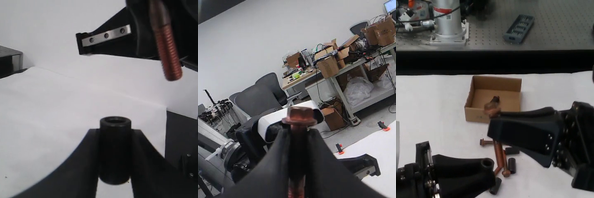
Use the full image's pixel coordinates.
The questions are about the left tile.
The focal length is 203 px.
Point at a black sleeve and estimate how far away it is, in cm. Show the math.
Location: (114, 150)
Opposite edges: (115, 116), (115, 184)
Size in the image = 184 - 116 = 68 px
True size ≈ 3.5 cm
Distance = focal length * true size / size in the image = 203 * 3.5 / 68 = 10.4 cm
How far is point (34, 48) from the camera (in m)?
0.809
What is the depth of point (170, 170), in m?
0.076
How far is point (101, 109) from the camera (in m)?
0.636
